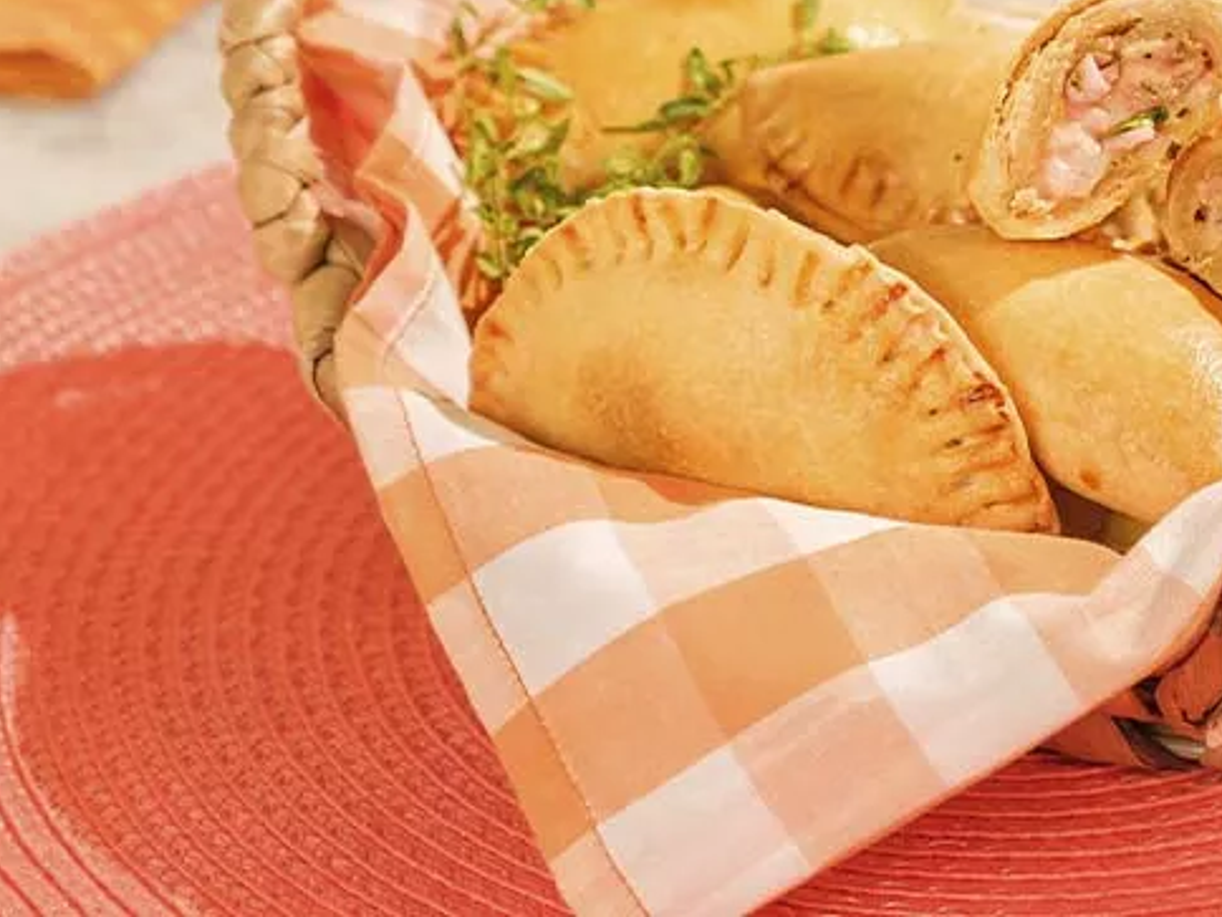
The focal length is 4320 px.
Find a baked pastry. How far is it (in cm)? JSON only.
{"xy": [753, 367], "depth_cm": 69.6}
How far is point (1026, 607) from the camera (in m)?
0.674
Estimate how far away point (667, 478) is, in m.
0.702
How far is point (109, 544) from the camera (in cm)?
76.9
